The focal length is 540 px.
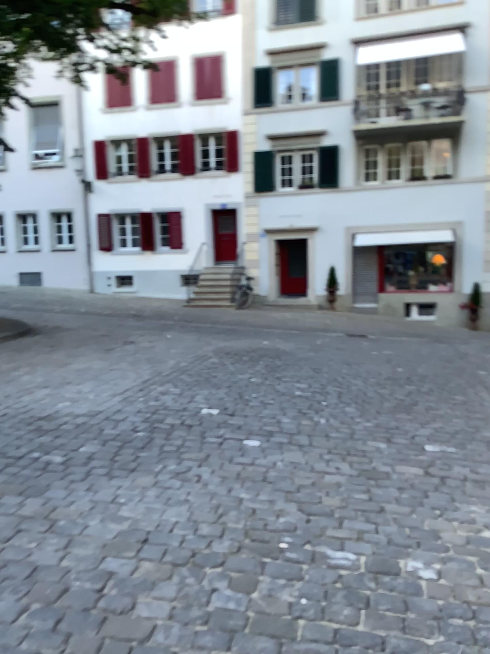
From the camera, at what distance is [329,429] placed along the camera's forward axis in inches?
175

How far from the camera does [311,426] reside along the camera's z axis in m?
4.50

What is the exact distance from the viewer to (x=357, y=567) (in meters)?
2.38

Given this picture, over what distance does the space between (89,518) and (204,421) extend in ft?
6.13

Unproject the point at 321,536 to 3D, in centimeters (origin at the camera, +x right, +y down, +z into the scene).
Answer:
(38, 106, 264)

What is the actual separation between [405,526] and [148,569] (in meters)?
1.32

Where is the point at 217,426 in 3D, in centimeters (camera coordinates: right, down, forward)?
(-22, 88, 444)

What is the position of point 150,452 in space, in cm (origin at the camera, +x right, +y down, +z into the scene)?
(-65, 92, 378)

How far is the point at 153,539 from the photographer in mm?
2582

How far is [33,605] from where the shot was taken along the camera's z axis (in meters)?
2.06

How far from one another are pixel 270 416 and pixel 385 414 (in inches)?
41.5

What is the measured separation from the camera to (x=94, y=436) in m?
4.06

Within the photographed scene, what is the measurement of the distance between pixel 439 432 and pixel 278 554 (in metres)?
2.41

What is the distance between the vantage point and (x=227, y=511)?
2.90 meters

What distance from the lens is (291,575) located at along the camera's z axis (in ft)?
7.58

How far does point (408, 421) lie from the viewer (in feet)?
15.3

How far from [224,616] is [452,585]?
965mm
